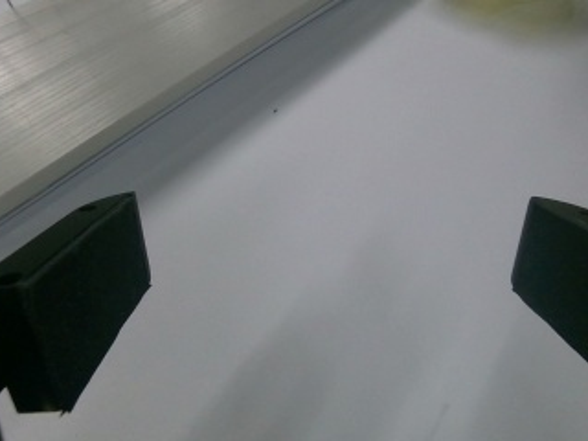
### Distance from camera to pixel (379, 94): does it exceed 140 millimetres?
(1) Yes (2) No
(1)

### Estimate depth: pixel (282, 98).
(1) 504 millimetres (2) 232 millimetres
(2)

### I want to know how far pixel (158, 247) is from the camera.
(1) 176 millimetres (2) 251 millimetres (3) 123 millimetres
(1)

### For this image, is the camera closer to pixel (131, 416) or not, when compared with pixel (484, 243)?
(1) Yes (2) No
(1)

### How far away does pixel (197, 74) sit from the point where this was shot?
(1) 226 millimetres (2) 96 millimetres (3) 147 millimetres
(1)

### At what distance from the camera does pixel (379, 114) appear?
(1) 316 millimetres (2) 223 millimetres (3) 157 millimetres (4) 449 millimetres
(2)

